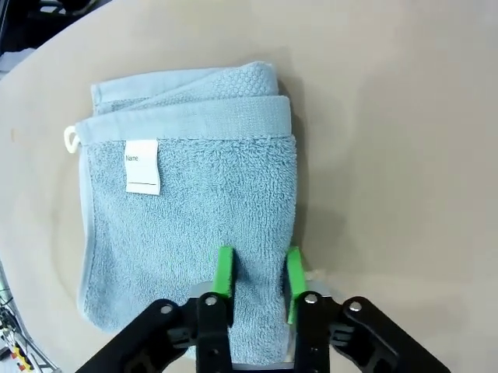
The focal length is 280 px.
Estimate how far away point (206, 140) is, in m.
0.14
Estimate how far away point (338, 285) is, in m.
0.15
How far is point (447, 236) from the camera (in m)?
0.12
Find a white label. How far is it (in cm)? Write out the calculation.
Location: (142, 166)
Edge pixels: (140, 139), (143, 193)
Size in the image = √((143 − 140)² + (193 − 139)²) = 54 px
Physical size ≈ 3.2 cm
Depth = focal length × physical size ÷ size in the image = 280 × 3.2 ÷ 54 = 16.6 cm
